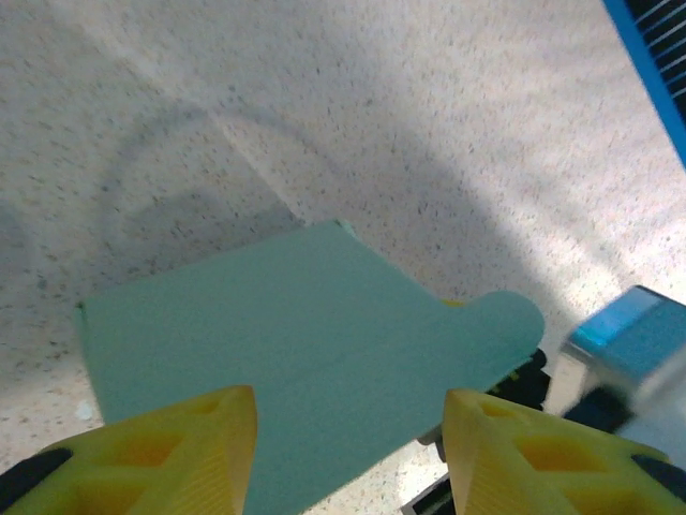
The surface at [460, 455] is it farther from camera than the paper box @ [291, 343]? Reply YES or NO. NO
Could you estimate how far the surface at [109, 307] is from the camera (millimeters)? 203
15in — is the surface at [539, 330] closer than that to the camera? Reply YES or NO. YES
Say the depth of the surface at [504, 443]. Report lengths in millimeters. 65
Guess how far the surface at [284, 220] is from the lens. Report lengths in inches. 11.2
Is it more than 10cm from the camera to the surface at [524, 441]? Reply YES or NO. NO
